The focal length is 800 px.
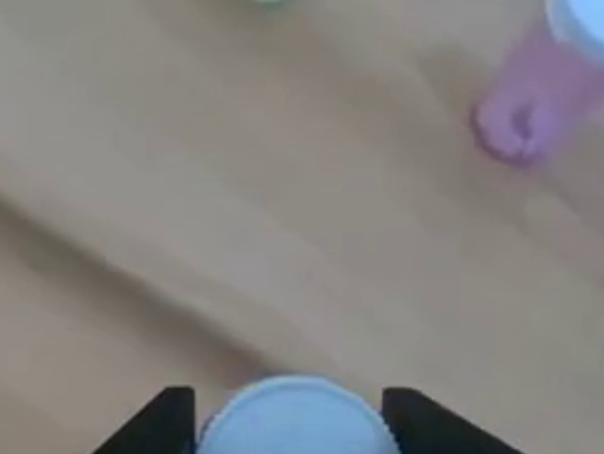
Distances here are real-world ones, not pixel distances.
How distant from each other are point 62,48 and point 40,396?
10.2cm

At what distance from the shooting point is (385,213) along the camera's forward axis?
215 mm

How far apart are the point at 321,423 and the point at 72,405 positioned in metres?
0.159

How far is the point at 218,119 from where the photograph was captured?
219 mm

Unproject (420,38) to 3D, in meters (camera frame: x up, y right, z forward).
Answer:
(0.052, 0.032, 0.232)

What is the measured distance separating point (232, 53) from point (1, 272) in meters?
0.099

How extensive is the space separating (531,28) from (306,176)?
65 mm

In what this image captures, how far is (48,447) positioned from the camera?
0.752 feet

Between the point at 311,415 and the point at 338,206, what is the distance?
12.3cm

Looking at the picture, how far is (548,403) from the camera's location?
0.203m

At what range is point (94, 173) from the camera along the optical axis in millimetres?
211

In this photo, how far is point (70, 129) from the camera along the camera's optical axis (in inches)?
8.44

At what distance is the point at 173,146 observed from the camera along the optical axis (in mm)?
215

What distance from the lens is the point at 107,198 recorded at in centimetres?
21.0

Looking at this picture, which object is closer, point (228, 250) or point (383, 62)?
point (228, 250)

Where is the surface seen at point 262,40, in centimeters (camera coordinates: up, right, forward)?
(5.2, -1.2, 22.7)

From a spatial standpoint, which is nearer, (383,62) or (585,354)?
(585,354)

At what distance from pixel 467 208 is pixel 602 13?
0.065 m

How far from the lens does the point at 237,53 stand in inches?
8.88

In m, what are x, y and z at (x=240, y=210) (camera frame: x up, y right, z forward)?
(0.004, -0.017, 0.212)

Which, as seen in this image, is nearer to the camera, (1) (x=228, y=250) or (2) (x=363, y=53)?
(1) (x=228, y=250)
